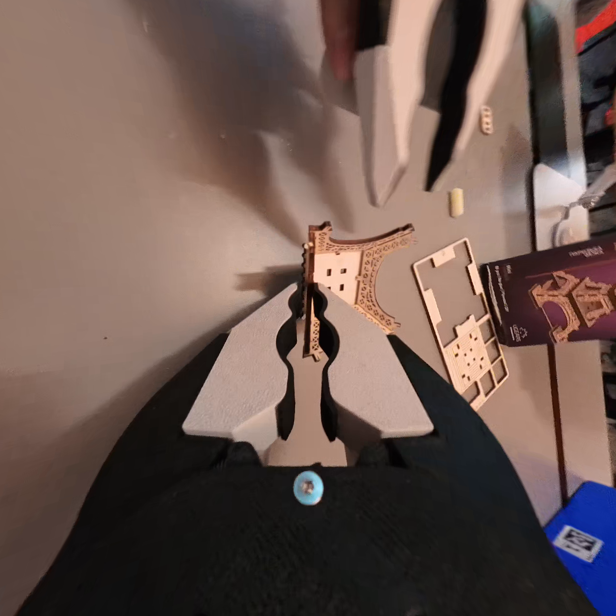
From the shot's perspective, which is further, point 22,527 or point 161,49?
point 161,49

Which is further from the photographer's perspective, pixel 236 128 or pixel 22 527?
pixel 236 128

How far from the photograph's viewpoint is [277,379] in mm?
76

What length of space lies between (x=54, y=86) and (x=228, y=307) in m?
0.14

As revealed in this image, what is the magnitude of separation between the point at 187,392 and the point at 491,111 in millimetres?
429

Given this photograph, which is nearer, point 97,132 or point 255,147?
point 97,132

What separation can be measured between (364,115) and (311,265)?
0.232 ft

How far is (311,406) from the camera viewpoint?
18.2cm

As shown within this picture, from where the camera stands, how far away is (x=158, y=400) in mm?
71

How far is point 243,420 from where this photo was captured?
0.214 ft

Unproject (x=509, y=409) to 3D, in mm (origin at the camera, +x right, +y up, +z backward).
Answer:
(231, -116, -295)

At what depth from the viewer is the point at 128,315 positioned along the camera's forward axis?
0.14 metres

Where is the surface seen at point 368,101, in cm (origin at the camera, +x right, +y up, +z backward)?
(2.5, 8.5, -10.6)

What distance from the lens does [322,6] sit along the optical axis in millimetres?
103

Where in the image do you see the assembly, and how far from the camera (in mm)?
[346,273], 160 mm

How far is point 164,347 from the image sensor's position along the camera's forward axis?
0.469 feet

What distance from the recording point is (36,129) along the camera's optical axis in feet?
0.40

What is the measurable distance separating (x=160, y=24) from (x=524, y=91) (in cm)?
44.1
